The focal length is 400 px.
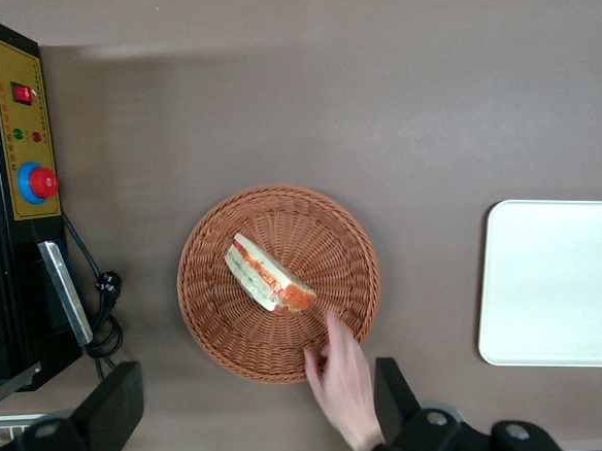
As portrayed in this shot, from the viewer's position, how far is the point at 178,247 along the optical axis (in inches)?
24.92

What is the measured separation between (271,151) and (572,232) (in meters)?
0.48

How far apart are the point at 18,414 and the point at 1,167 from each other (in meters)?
0.43

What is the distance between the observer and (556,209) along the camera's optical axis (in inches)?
23.77

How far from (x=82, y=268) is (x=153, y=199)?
0.526 ft

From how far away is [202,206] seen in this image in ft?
2.05

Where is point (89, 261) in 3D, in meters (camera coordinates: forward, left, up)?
(0.635, 0.334, -0.056)

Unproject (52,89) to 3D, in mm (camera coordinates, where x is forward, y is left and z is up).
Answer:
(617, 379, 208)

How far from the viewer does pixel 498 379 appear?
0.63 meters

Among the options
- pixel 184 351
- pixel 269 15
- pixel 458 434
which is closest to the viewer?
pixel 458 434

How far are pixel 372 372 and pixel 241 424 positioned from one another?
0.23 m

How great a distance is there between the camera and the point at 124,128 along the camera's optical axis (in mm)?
619

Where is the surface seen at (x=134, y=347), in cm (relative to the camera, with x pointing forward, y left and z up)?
(65.0, 27.1, -19.9)

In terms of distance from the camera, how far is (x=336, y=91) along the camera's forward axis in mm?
603

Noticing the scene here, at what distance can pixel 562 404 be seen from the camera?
63.4 centimetres

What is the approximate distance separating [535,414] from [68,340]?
75.7 centimetres

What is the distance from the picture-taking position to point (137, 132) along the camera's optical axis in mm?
619

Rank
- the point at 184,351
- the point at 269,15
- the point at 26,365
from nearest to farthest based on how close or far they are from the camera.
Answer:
the point at 26,365
the point at 269,15
the point at 184,351

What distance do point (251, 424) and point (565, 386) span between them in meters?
0.52

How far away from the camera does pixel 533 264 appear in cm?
61.2

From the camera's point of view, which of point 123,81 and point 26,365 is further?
point 123,81

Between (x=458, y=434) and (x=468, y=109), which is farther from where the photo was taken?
(x=468, y=109)
